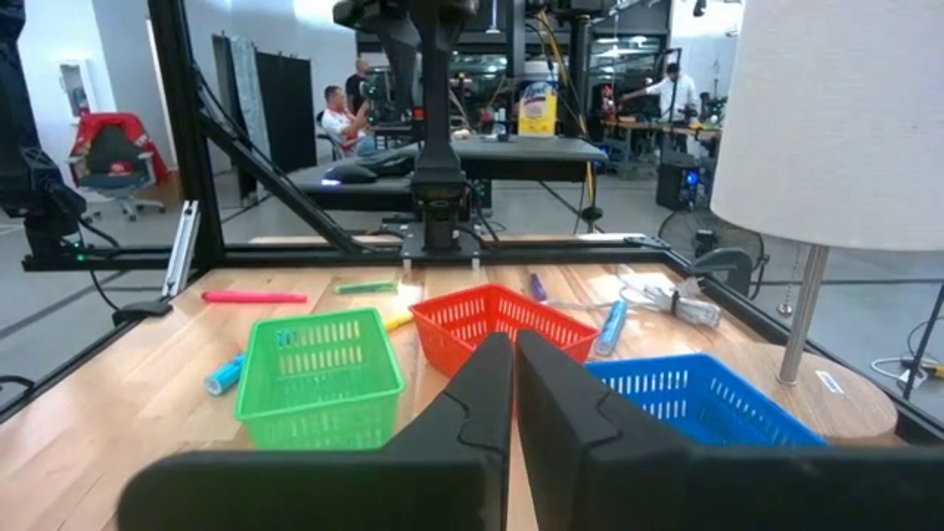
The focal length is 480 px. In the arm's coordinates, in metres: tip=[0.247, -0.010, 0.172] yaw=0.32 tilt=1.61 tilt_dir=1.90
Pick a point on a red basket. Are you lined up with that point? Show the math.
Red basket: pixel (480, 310)
Spot straight below the gripper: below the image
Error right in the image ≈ 0.003 m
Error up in the image ≈ 0.381 m
Image right, in the arm's axes = (cos(yaw), sin(yaw)) = (cos(0.32), sin(0.32)) = (0.949, 0.315)
Image up, in the arm's axes = (-sin(yaw), cos(yaw)) = (-0.315, 0.949)
Move = error right × image right + error up × image up = 0.003 × (0.949, 0.315) + 0.381 × (-0.315, 0.949) = (-0.117, 0.363) m
New position = tip + move = (0.247, -0.010) + (-0.117, 0.363) = (0.130, 0.353) m
Distance to move = √((-0.117)² + 0.363²) = 0.381 m
Lined up (within 0.02 m)? 0.381 ≥ 0.02, so no
